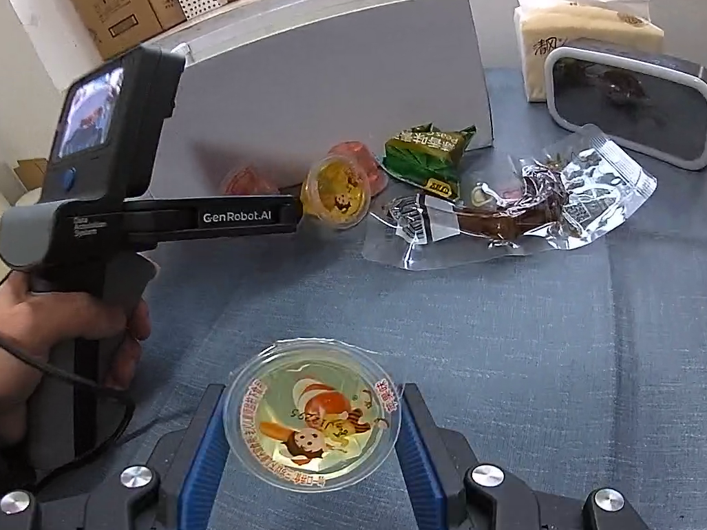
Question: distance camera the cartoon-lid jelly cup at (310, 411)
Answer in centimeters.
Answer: 10.5 cm

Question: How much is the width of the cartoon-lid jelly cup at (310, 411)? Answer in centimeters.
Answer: 4.6 cm

